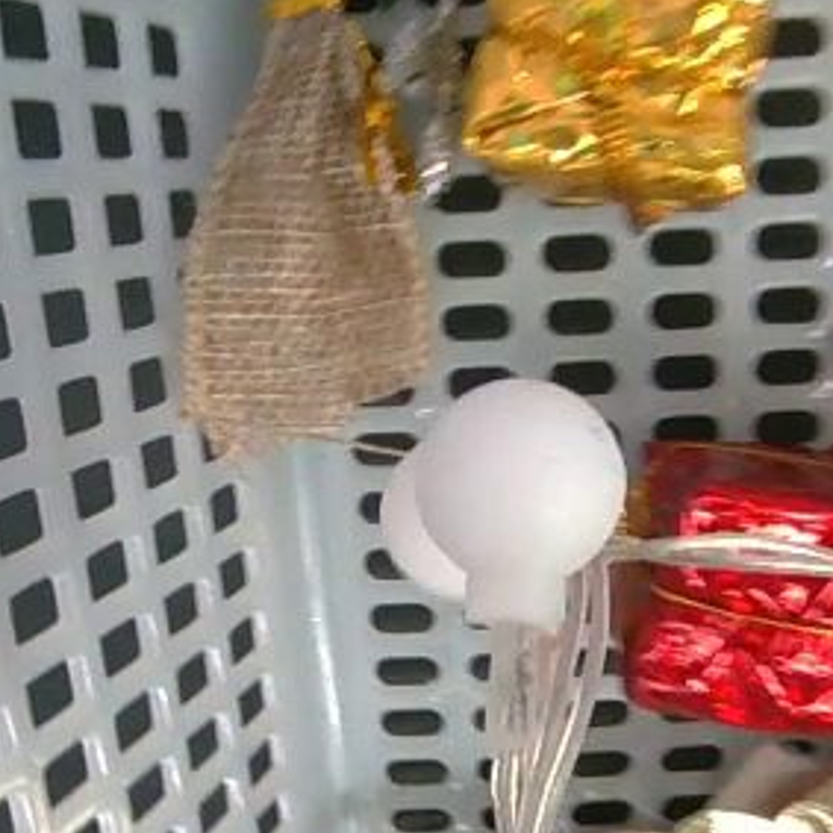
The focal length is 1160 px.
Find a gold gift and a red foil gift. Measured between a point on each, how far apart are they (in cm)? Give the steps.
Gold gift: at (622, 48), depth ~ 13.4 cm
Red foil gift: at (754, 651), depth ~ 15.9 cm
Difference in the image plane ~ 7.5 cm
Depth difference = 15.9 - 13.4 = 2.5 cm
Total distance = sqrt(difference in the image plane**2 + depth difference**2) = sqrt(7.5**2 + 2.5**2) = 7.9 cm
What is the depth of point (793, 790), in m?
0.18
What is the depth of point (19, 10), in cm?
13.2
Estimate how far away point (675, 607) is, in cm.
15.7
